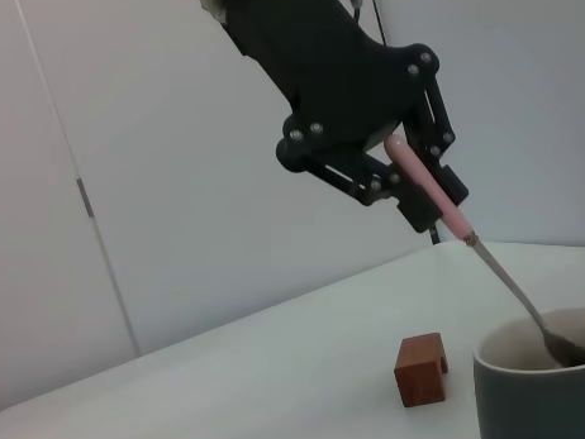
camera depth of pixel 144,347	90.5 centimetres.
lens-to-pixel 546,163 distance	80.2 centimetres.
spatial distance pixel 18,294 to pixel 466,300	48.7 centimetres.
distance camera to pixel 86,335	88.7 centimetres.
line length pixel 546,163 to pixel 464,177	14.3 centimetres.
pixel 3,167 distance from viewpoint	85.5 centimetres.
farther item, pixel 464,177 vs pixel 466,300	Pixel 464,177.
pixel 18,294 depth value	86.5 centimetres.
